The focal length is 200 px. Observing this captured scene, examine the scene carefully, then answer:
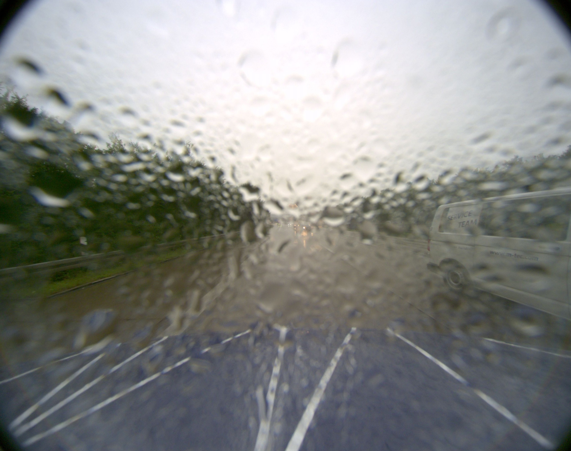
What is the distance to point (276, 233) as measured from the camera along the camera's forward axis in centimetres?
3202

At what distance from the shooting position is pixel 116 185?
1122 centimetres

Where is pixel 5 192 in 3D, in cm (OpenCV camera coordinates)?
(-1040, -131, 741)

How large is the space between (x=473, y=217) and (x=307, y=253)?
807 cm

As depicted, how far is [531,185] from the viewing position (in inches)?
1229

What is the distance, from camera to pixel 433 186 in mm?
51216

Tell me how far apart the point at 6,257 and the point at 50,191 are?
2779 millimetres

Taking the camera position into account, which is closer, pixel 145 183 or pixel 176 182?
pixel 145 183

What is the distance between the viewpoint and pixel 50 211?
8.02 m

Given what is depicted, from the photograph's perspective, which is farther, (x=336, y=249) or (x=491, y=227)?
(x=336, y=249)

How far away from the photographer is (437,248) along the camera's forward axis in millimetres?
4366

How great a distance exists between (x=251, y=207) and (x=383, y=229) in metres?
32.2

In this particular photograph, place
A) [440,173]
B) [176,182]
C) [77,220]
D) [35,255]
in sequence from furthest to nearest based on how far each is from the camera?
[440,173] → [176,182] → [77,220] → [35,255]

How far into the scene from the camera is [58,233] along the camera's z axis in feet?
30.7

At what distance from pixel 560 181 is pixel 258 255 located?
43298 millimetres

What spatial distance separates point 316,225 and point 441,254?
225ft

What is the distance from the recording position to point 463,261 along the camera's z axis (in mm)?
3723

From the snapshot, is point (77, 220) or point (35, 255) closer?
point (35, 255)

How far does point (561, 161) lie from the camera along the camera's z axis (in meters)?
34.0

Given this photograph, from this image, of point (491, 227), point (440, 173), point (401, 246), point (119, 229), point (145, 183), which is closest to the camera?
point (491, 227)

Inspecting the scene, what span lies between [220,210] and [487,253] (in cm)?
2877

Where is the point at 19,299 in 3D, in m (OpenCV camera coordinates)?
(-6.03, 1.62, 4.53)

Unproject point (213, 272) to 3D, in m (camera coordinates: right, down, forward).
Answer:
(-2.58, 1.58, 7.04)
